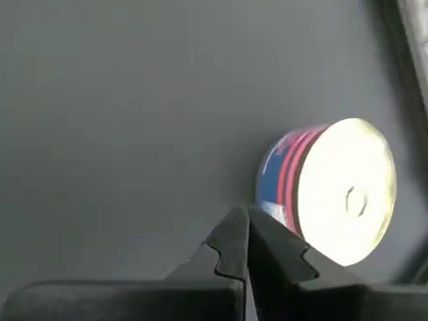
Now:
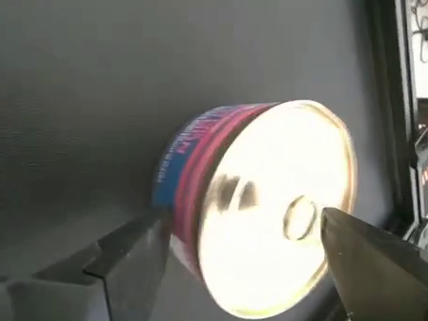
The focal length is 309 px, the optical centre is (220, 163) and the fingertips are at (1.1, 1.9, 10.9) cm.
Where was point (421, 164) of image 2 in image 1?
out of view
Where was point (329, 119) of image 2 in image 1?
[372, 132]
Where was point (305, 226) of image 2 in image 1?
[361, 206]
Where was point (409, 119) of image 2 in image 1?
out of view
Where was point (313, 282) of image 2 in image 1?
[378, 241]
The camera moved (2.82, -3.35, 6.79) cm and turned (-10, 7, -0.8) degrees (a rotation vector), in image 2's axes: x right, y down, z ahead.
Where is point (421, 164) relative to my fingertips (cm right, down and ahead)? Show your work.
In image 1: out of view, so can't triangulate
Estimated depth ≈ 24.7 cm
Right of the camera ≈ 16.3 cm
Down from the camera ≈ 0.1 cm
Offset = (right, down, depth) − fingertips = (16.3, 0.1, 24.7) − (1.1, 1.9, 10.9) = (15.2, -1.8, 13.8) cm
If I closed now, would that point be between the fingertips? no
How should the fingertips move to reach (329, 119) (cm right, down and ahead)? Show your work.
In image 1: (372, 132)
Lens distortion: small
Corrected for the turn = (372, 132) rotated by (10, -7, 0.8) degrees = (332, 81)
Disparity in y = 81 − 119 = -38 px
Pixels from centre = 81 − 163 = -82 px
Depth = (focal length × move down − pixels from centre × move ahead) ÷ disparity = (309 × (-3.35) − (-82) × 6.79) ÷ (-38) = (-1035.15 − (-556.78)) ÷ (-38) = -478.37 ÷ (-38) = 12.6 cm
Right of the camera = (x − centre x) × depth ÷ focal length = (329 − 220) × 12.6 ÷ 309 = 4.4 cm
Down from the camera = (y − centre y) × depth ÷ focal length = (119 − 163) × 12.6 ÷ 309 = -1.8 cm
Offset = (right, down, depth) − fingertips = (4.4, -1.8, 12.6) − (1.1, 1.9, 10.9) = (3.3, -3.7, 1.7) cm
If I closed now, would that point be between the fingertips? no
